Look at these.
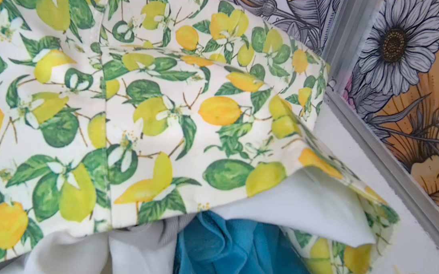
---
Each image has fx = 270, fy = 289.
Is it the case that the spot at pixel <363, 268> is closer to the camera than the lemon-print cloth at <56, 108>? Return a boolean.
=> false
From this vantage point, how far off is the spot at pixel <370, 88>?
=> approximately 43.3 centimetres
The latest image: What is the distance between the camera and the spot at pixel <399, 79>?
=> approximately 38.6 centimetres
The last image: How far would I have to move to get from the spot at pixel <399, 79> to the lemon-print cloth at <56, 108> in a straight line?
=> approximately 40.5 centimetres
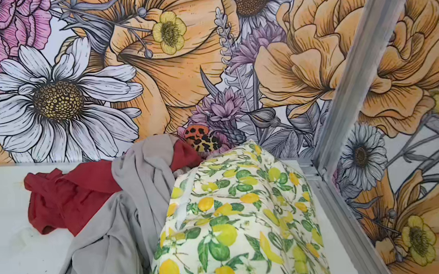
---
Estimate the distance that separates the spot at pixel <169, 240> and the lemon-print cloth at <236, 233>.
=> approximately 6.6 centimetres
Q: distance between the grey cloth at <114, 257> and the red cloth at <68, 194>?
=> approximately 19.9 centimetres
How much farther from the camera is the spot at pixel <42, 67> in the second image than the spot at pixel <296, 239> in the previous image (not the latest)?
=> 30.3 centimetres
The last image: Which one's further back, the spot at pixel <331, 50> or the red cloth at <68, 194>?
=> the spot at pixel <331, 50>
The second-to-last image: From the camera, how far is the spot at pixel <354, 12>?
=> approximately 42.1 centimetres
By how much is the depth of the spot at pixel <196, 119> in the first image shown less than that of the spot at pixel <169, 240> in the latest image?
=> 11.1 centimetres
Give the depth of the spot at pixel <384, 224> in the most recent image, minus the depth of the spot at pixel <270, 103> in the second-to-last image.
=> 33.6 centimetres
